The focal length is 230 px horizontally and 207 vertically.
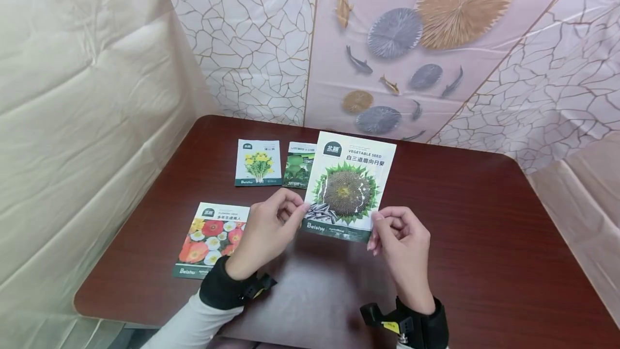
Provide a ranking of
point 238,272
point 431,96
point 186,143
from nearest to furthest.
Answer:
point 238,272
point 431,96
point 186,143

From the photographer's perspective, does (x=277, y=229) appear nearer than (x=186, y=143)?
Yes

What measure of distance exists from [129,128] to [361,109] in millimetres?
534

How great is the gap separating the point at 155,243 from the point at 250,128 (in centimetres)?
42.1

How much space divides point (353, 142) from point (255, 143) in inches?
15.69

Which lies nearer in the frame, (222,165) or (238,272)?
(238,272)

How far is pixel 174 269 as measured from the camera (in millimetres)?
445

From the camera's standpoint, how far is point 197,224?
19.93 inches

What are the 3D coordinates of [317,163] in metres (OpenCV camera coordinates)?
(0.019, -0.018, 0.349)

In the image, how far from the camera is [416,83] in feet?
1.772

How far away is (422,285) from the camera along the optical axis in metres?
0.302

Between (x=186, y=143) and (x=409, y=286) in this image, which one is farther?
(x=186, y=143)

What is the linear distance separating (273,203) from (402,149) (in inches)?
21.41

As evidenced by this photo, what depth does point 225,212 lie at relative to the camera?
529 mm

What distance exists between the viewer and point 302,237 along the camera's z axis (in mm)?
505

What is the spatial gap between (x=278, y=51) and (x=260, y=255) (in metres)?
0.483

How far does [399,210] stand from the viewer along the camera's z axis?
34.2 centimetres

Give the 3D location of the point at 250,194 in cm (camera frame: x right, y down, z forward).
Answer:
(-13.1, 5.6, 56.5)

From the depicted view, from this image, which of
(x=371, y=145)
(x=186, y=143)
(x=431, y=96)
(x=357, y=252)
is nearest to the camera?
(x=371, y=145)

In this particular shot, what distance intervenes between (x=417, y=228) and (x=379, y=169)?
102 mm

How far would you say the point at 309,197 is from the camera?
1.181 ft

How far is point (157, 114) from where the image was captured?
1.699 ft

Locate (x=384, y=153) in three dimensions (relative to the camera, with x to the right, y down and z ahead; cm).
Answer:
(11.5, -3.3, 33.8)
